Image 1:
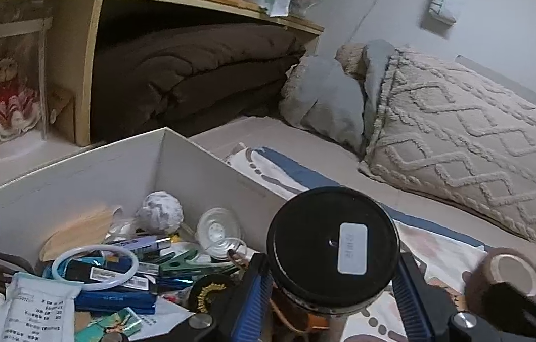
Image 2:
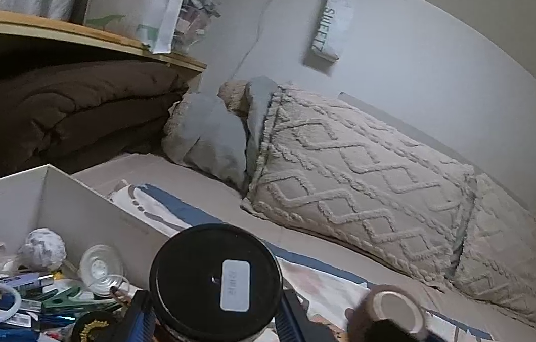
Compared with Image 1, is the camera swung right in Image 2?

yes

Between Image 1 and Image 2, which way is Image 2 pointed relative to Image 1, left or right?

right

